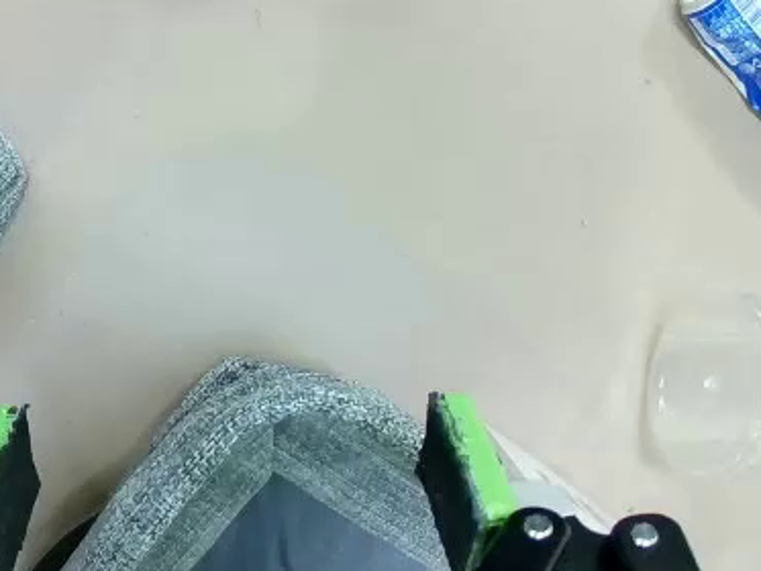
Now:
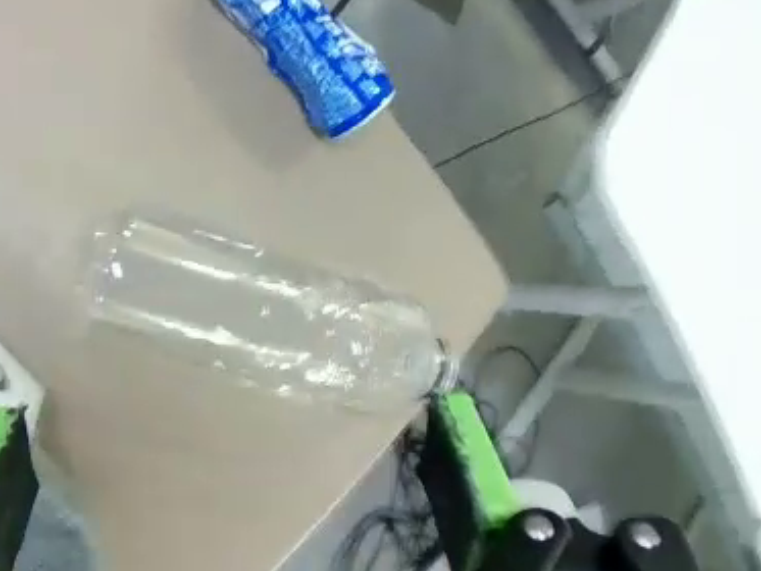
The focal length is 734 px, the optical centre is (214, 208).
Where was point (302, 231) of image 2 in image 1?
out of view
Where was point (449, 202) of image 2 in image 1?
out of view
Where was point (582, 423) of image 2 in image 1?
out of view
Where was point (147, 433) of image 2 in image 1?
[706, 538]
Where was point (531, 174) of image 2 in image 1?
hidden
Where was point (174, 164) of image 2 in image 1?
[702, 234]
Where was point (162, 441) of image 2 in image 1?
[716, 541]
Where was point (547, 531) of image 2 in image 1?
on the gripper
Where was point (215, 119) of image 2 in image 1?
[721, 173]
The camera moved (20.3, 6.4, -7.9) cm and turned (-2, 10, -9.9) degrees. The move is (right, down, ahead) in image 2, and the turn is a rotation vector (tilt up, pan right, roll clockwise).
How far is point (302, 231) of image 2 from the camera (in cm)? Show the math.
Match in image 1: out of view, so can't triangulate
Depth: about 45.0 cm
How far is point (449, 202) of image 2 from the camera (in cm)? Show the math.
Match in image 1: out of view, so can't triangulate
Depth: about 49.1 cm
